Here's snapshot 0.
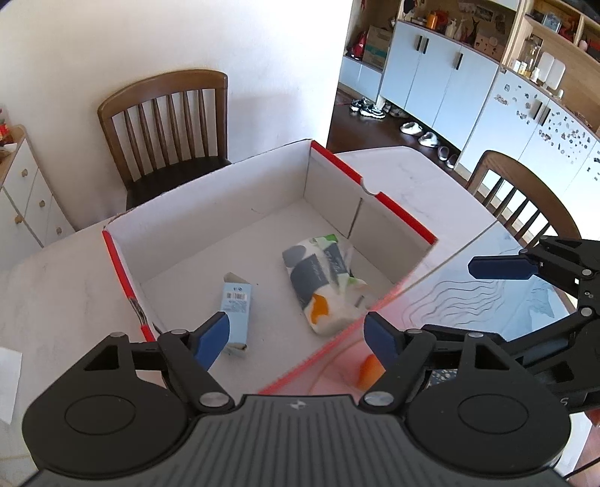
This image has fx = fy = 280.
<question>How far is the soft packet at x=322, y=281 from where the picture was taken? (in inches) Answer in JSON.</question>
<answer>{"result_in": 11.4}</answer>
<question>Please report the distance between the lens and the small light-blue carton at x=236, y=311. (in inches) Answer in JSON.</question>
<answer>{"result_in": 10.9}</answer>
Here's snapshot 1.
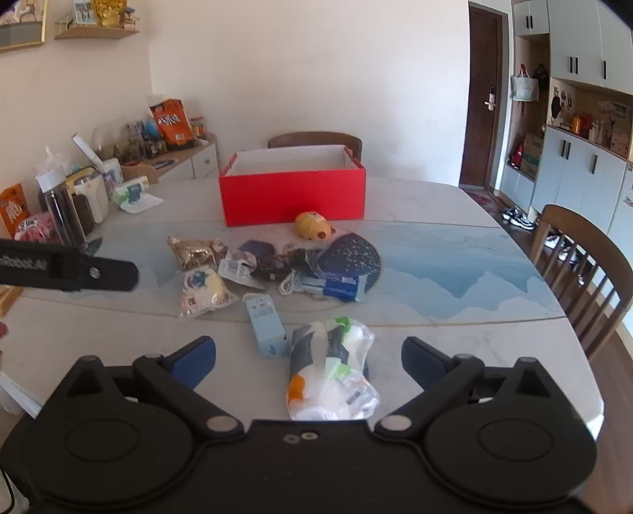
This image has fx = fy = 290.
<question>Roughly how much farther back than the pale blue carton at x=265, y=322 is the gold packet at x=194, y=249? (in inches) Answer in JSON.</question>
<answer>{"result_in": 4.2}</answer>
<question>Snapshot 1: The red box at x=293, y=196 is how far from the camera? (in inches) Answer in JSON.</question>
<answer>{"result_in": 21.3}</answer>
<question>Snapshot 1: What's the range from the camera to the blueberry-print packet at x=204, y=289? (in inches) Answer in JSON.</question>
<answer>{"result_in": 14.1}</answer>
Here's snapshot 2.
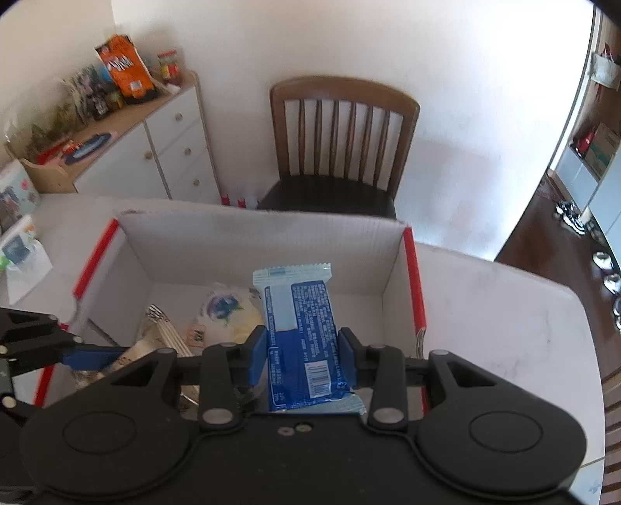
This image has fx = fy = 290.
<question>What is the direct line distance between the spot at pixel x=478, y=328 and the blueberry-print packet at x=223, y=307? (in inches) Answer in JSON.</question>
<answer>{"result_in": 10.7}</answer>
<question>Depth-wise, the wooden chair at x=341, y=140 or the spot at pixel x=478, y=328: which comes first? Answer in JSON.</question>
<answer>{"result": "spot at pixel x=478, y=328"}</answer>
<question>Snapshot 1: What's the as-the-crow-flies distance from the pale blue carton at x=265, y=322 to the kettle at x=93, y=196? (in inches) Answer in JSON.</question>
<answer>{"result_in": 25.0}</answer>
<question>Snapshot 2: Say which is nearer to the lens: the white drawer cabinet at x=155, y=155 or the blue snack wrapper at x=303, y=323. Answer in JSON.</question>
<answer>{"result": "blue snack wrapper"}</answer>
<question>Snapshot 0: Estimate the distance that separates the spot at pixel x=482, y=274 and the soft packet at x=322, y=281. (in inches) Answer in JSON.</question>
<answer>{"result_in": 6.3}</answer>
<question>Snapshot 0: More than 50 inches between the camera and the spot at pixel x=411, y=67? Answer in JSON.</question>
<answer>{"result": true}</answer>
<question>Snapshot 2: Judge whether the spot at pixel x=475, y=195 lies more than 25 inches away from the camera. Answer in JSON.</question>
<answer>{"result": true}</answer>
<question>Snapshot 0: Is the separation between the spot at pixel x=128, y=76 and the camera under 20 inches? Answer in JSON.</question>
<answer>{"result": false}</answer>
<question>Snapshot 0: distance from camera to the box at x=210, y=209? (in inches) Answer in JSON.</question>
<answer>{"result_in": 12.6}</answer>
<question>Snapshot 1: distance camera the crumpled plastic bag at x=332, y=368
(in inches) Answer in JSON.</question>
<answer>{"result_in": 9.5}</answer>
